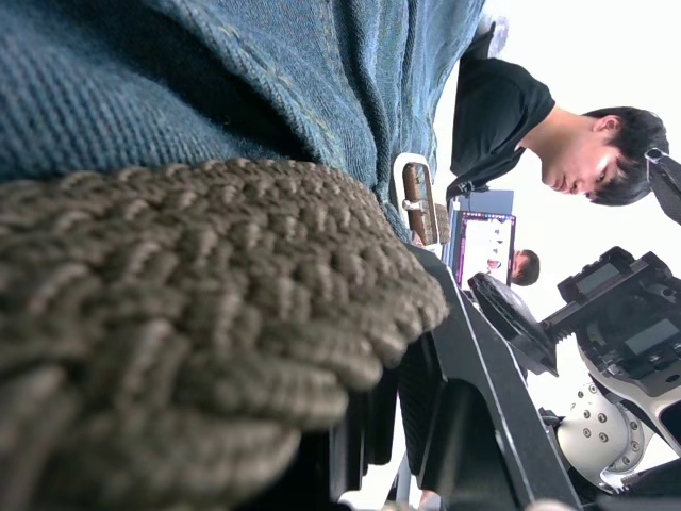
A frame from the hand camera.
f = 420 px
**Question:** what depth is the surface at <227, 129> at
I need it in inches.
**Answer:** 2.9 in

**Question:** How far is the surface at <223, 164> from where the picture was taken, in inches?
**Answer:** 2.6 in

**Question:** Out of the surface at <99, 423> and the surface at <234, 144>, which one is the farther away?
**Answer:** the surface at <234, 144>

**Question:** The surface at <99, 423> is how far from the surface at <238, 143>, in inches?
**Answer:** 1.9 in

